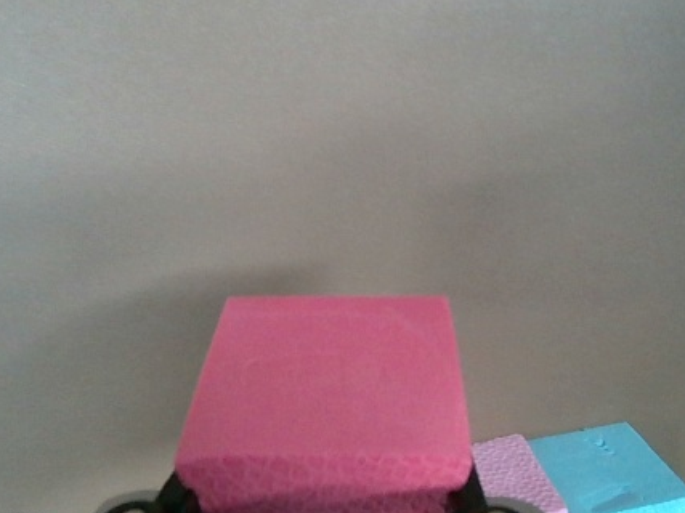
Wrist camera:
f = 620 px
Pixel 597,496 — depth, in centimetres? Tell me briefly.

From where the picture was taken, pixel 597,496 is about 28.6 centimetres away.

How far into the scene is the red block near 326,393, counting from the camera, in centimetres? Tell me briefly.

The z-distance from the camera to the red block near 326,393 is 13.8 centimetres.

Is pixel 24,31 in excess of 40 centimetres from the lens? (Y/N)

N

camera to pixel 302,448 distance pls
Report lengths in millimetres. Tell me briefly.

Seen from the camera, pixel 302,448 lies at a depth of 125 millimetres.

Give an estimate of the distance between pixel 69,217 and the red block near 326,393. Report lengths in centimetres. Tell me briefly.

Going straight from pixel 69,217 to the red block near 326,393 covers 17.9 centimetres.

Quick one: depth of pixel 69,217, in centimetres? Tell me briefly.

The camera sees pixel 69,217 at a depth of 27.0 centimetres.

